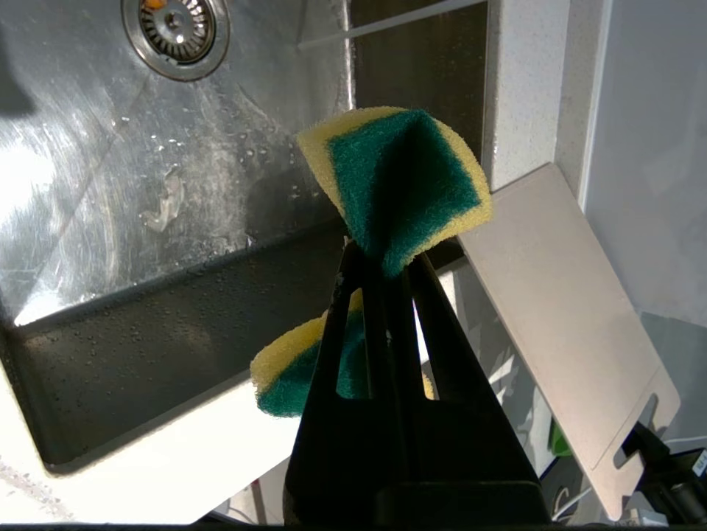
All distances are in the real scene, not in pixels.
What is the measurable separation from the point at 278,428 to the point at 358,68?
1.578 ft

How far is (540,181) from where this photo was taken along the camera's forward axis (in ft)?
2.048

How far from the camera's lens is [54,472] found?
29.1cm

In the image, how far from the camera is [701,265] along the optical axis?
0.622m

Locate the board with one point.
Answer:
[554,309]

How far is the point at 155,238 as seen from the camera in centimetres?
51.4

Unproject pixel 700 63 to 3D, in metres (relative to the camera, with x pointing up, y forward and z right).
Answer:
(0.232, 0.560, 0.397)

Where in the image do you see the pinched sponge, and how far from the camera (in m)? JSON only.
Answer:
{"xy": [399, 185], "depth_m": 0.122}

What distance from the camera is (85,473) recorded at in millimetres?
301

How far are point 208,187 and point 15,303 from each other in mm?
224

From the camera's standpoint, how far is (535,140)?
0.622 m

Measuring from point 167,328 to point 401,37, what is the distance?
443mm

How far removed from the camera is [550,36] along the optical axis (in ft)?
1.946

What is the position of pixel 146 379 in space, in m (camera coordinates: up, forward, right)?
(-0.093, 0.386, -0.169)

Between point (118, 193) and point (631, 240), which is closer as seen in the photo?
point (118, 193)

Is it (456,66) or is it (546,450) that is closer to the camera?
(456,66)

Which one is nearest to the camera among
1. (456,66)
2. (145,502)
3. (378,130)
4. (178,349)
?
(378,130)

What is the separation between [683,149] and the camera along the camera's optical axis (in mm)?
600

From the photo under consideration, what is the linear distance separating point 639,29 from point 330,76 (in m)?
0.380
